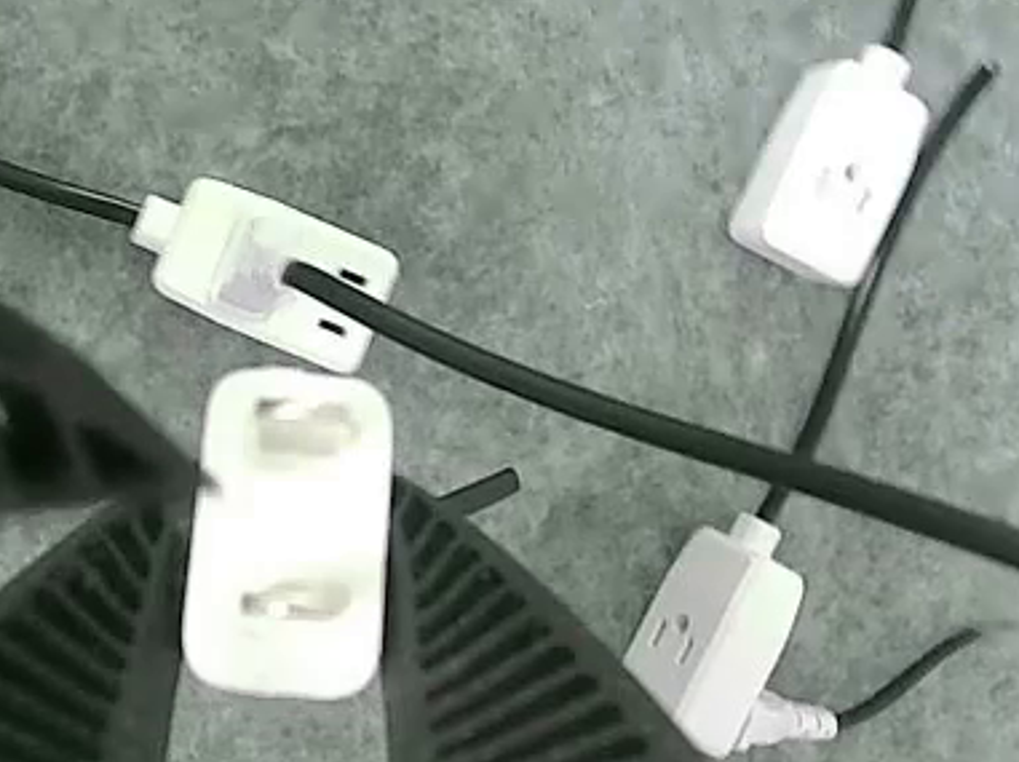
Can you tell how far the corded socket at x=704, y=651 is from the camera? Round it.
11 inches.

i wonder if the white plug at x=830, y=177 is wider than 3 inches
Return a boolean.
False

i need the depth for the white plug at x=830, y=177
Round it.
12 inches.

